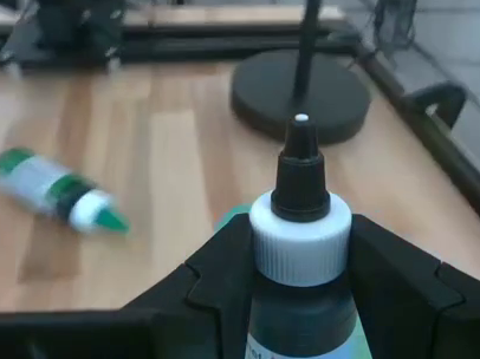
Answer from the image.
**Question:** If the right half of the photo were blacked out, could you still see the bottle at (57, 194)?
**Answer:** yes

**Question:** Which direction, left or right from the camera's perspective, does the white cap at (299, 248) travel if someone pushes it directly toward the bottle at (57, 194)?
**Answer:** left

